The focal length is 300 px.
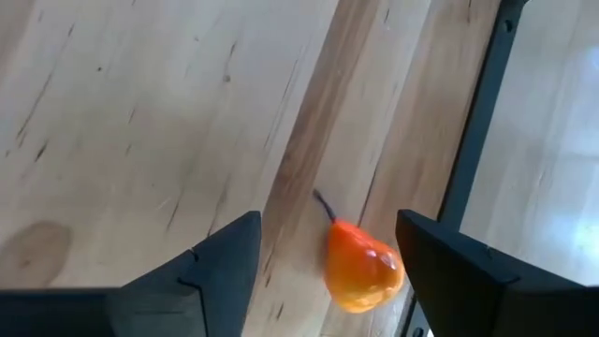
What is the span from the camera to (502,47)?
163 millimetres

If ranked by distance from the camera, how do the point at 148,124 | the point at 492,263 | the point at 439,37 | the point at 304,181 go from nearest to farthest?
the point at 492,263 → the point at 148,124 → the point at 304,181 → the point at 439,37

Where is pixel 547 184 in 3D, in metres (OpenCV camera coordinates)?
(0.159, 0.011, 0.199)

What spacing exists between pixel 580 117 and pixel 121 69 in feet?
0.89

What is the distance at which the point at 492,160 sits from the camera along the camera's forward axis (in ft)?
0.57

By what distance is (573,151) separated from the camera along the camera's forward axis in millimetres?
208

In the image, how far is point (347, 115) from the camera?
130 millimetres

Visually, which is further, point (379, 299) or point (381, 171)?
point (381, 171)

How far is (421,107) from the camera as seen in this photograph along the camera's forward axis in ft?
0.48

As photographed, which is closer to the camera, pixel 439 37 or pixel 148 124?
pixel 148 124

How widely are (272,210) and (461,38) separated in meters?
0.13

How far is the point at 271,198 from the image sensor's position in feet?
0.39

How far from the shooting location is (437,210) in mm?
156

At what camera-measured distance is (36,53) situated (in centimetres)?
8.5

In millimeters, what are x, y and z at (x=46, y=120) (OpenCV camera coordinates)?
(-75, -14, 88)

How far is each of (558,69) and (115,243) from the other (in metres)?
0.26

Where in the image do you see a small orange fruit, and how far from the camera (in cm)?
[360,267], 11.1 cm

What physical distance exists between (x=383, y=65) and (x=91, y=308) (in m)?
0.13
